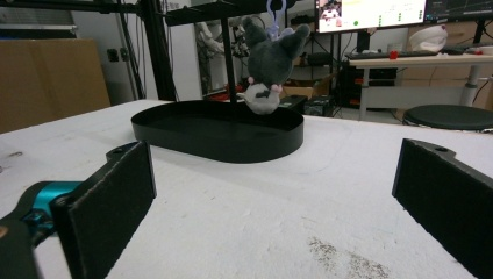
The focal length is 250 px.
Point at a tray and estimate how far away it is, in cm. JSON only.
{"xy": [174, 136], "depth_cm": 33.6}
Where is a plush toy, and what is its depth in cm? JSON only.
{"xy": [268, 64], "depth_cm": 35.0}
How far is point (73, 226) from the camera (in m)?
0.055
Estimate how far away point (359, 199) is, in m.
0.217
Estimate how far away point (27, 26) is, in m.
1.797
